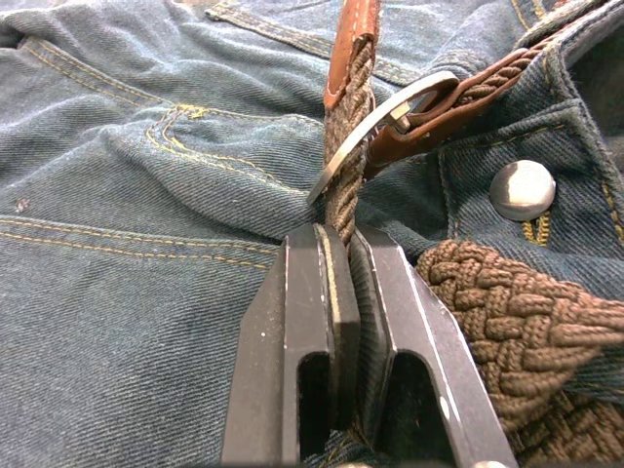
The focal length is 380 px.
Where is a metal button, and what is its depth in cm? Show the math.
Location: (523, 188)
Opposite edges: (500, 169), (544, 213)
Size in the image = √((544 − 500)² + (213 − 169)²) = 62 px
Actual size ≈ 1.6 cm
Distance = focal length × actual size / size in the image = 380 × 1.6 / 62 = 9.8 cm
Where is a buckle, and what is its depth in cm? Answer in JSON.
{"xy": [376, 119], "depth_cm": 8.7}
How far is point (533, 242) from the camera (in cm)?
9.4
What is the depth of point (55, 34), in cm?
21.6
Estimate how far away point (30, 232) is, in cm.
12.8
